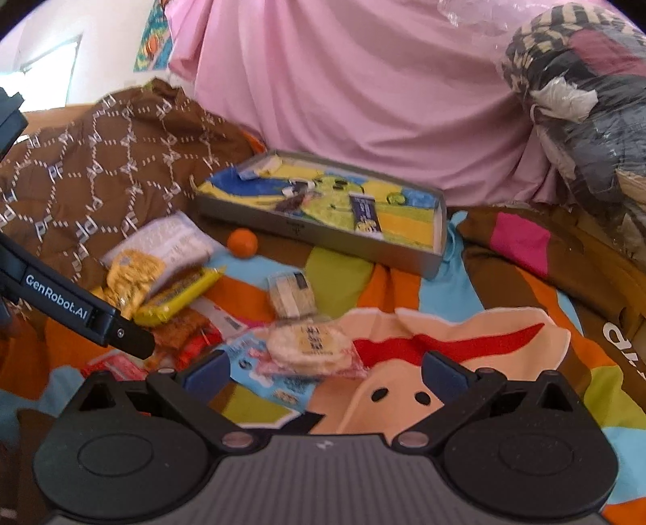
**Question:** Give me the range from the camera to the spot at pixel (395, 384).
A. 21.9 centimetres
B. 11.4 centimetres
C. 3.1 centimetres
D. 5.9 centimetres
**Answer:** A.

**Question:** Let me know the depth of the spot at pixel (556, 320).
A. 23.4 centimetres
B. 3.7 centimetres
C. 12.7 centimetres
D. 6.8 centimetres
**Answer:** A.

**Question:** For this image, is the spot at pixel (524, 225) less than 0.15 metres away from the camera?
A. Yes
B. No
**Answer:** B.

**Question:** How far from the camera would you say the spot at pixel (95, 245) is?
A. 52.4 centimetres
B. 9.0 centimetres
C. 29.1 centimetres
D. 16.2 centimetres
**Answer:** C.

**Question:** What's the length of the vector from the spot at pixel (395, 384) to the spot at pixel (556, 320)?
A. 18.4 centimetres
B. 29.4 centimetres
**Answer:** A.

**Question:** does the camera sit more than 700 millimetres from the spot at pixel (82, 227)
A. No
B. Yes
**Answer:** A.

